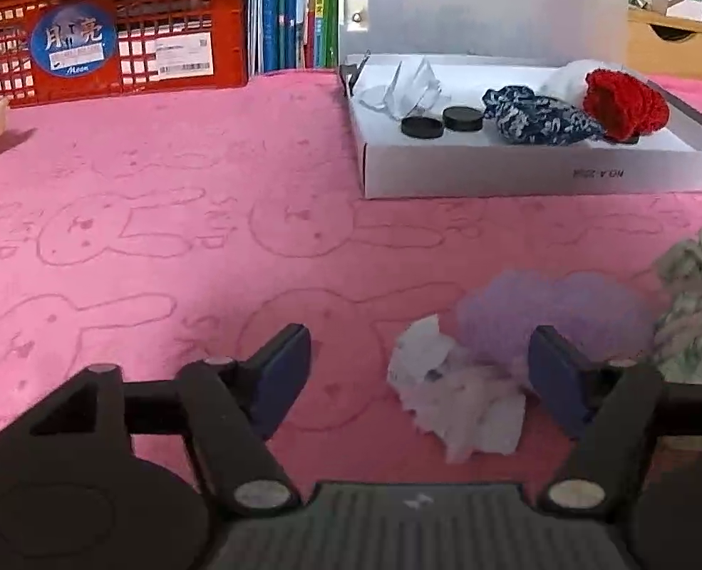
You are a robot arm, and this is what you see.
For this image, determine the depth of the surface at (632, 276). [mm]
Around 254 millimetres.

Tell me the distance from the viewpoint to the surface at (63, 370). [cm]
I'd say 20.7 centimetres.

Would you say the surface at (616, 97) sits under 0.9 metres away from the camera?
Yes

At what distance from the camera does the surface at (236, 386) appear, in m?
Its depth is about 0.109 metres.

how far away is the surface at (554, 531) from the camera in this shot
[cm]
Depth: 5.5 centimetres.

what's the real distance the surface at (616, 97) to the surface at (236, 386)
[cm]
About 37.2 centimetres, straight-line.

